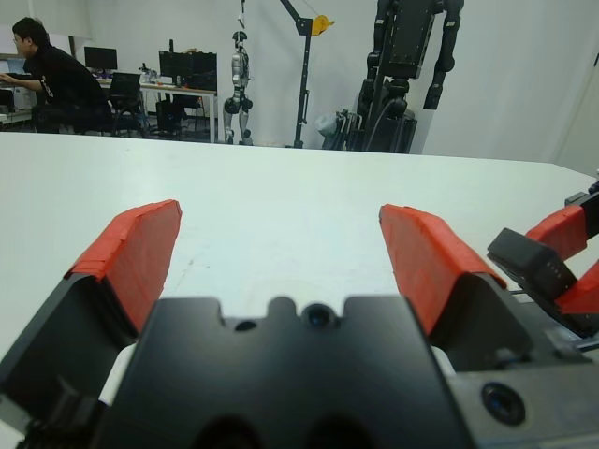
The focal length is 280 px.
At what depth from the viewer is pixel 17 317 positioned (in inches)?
6.36

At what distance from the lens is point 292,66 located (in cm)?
269.8

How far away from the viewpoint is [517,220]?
0.367 m

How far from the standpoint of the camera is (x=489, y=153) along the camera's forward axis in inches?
90.91

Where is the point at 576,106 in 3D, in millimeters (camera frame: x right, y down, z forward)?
(2276, -999, 2081)

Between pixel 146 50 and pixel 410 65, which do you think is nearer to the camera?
pixel 410 65

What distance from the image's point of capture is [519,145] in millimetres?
2248

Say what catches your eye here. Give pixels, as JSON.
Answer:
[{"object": "person", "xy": [47, 79]}]

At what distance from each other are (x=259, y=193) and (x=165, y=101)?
3.248 metres

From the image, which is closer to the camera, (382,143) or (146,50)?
(382,143)

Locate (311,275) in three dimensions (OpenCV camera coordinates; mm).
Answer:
(24, 32, 224)

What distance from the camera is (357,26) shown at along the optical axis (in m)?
2.541

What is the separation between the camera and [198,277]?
0.211 m

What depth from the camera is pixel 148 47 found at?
3109 mm

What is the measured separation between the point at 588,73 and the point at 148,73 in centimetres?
391.3

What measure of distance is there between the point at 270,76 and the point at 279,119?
15.80 inches

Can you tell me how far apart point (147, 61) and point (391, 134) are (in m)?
2.974

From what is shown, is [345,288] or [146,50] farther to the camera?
[146,50]
